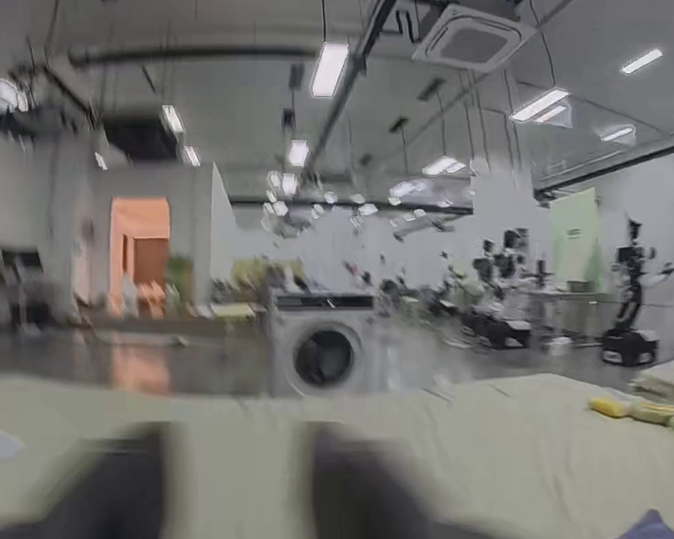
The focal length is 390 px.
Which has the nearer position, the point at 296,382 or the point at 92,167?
the point at 296,382

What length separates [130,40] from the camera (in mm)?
5470

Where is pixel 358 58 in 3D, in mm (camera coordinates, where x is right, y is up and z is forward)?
(400, 2672, 4492)

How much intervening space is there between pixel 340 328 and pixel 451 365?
2.58 meters

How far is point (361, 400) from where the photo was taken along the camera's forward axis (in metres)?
1.12

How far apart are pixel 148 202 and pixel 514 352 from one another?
663.3 centimetres

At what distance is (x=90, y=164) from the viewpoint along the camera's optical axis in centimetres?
589.9

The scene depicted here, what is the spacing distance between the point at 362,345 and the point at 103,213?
6.22 m

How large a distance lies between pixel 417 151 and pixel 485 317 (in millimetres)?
5552

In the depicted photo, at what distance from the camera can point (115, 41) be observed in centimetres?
540.4

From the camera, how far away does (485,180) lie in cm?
740.5

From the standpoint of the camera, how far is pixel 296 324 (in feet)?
7.07

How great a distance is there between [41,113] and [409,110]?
8330mm

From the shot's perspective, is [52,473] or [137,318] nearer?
[52,473]

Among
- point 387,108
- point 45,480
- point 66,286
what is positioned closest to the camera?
point 45,480

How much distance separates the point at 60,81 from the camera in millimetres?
3635

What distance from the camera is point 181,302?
6.110 feet

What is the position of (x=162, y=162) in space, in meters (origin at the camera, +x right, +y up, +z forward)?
(-3.238, 2.071, 6.561)

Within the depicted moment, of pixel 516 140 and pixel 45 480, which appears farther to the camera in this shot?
pixel 516 140

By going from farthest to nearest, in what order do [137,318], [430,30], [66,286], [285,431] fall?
[66,286], [430,30], [137,318], [285,431]

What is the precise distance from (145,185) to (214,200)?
1380mm

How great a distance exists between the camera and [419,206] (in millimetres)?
9460

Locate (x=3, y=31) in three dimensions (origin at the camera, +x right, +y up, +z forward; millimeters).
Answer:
(-5619, 4403, 4105)
